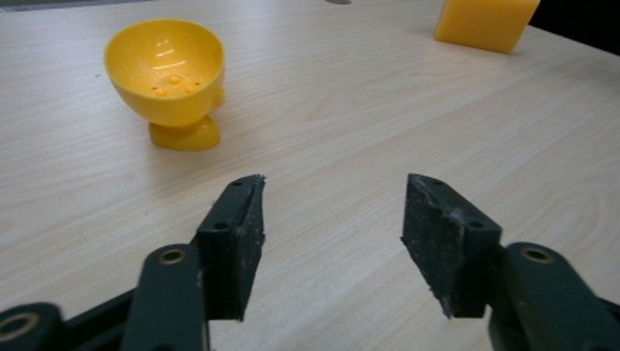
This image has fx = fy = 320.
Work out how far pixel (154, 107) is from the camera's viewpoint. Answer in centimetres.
19.9cm
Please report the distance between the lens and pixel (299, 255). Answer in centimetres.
17.5cm
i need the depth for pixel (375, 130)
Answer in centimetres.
27.2cm
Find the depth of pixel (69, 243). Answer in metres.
0.164m
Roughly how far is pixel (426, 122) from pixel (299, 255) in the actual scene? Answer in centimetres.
18.8cm
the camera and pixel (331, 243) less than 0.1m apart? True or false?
false
